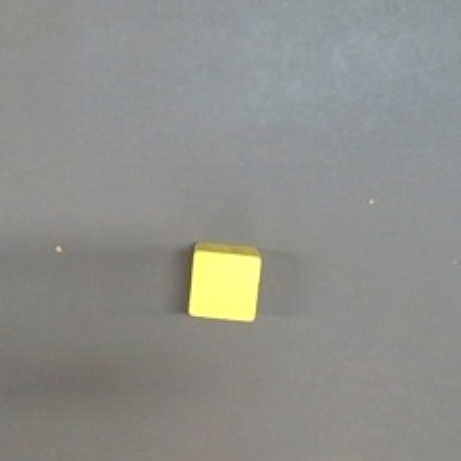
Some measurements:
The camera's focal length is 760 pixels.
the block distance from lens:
55 centimetres
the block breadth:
5 centimetres
